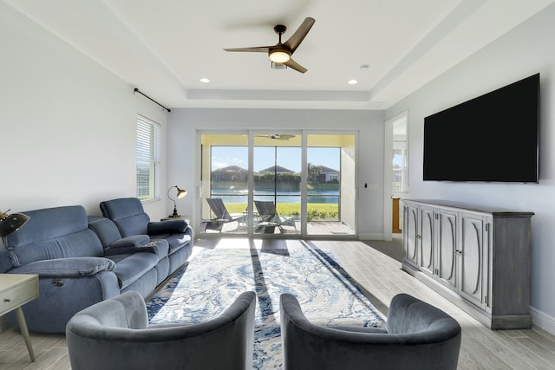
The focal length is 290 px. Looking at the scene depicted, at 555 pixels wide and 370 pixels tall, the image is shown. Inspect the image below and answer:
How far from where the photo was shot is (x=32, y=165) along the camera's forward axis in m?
2.69

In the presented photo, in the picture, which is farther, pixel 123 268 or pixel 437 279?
pixel 437 279

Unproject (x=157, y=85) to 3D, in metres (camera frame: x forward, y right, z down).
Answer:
(4.29, -1.79, -1.49)

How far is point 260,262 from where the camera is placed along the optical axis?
4211 mm

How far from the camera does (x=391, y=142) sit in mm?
5789

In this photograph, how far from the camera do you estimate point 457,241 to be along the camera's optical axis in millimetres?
2867

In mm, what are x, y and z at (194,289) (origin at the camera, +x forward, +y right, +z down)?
(3156, -909, 1152)

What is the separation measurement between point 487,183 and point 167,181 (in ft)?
17.0

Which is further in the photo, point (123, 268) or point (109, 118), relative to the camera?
point (109, 118)

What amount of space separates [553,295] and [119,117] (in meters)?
5.13

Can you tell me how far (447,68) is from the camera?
3.61m

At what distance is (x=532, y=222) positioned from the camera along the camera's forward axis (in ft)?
8.27

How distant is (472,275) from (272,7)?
3106 mm

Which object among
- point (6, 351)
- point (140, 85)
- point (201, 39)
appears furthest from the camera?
point (140, 85)

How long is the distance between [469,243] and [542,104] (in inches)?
52.7

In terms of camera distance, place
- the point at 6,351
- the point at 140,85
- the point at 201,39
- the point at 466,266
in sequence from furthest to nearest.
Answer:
the point at 140,85 > the point at 201,39 > the point at 466,266 > the point at 6,351

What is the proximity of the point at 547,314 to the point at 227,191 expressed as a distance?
4923 mm

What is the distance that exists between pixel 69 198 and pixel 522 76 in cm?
469

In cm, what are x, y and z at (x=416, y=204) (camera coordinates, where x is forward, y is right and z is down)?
(366, 177, 24)

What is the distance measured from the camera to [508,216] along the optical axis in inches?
95.0

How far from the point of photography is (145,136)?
4.99 metres

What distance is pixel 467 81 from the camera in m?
3.36

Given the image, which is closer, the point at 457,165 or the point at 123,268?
the point at 123,268
